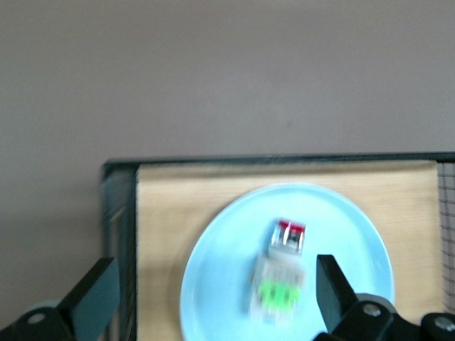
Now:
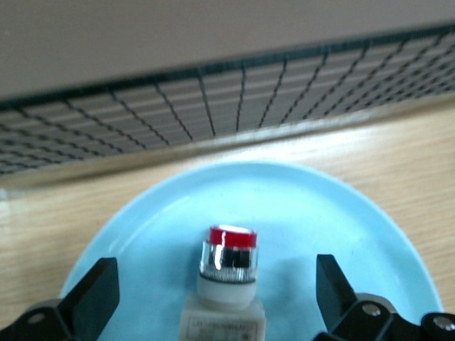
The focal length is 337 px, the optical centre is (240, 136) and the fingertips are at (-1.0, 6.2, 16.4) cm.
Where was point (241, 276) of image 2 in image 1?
[294, 250]
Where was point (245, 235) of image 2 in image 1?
[300, 228]
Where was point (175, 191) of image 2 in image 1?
[259, 197]
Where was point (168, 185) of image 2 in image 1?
[256, 194]
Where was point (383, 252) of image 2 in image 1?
[367, 247]
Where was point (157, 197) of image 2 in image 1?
[251, 198]
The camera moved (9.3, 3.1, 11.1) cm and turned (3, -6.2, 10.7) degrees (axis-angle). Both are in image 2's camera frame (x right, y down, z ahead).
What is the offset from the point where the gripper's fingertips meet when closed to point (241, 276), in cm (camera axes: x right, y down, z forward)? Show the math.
In image 1: (294, 250)
Lens distortion: small
Corrected for the turn = (294, 250) rotated by (-3, 6.2, -10.7) degrees = (357, 257)
Parallax in x = 357 - 241 = 116 px
Pixels from centre = 357 - 240 = 117 px
Depth = (focal length × move right - pixels from centre × move ahead) / parallax = (337 × 9.3 - 117 × 11.1) / 116 = (3134.1 - 1298.7) / 116 = 1835.4 / 116 = 15.8 cm
Right of the camera = (x - centre x) × depth / focal length = (241 - 240) × 15.8 / 337 = 0.0 cm
Down from the camera = (y - centre y) × depth / focal length = (276 - 136) × 15.8 / 337 = 6.6 cm
Offset = (right, down, depth) - fingertips = (0.0, 6.6, 15.8) - (-1.0, 6.2, 16.4) = (1.0, 0.4, -0.6) cm
Between the fingers? yes
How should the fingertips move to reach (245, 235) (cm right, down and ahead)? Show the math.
In image 1: (300, 228)
Lens distortion: small
Corrected for the turn = (300, 228) rotated by (-3, 6.2, -10.7) degrees = (358, 233)
Parallax in x = 358 - 245 = 113 px
Pixels from centre = 358 - 240 = 118 px
Depth = (focal length × move right - pixels from centre × move ahead) / parallax = (337 × 9.3 - 118 × 11.1) / 113 = (3134.1 - 1309.8) / 113 = 1824.3 / 113 = 16.1 cm
Right of the camera = (x - centre x) × depth / focal length = (245 - 240) × 16.1 / 337 = 0.2 cm
Down from the camera = (y - centre y) × depth / focal length = (235 - 136) × 16.1 / 337 = 4.7 cm
Offset = (right, down, depth) - fingertips = (0.2, 4.7, 16.1) - (-1.0, 6.2, 16.4) = (1.2, -1.5, -0.3) cm
Between the fingers? maybe
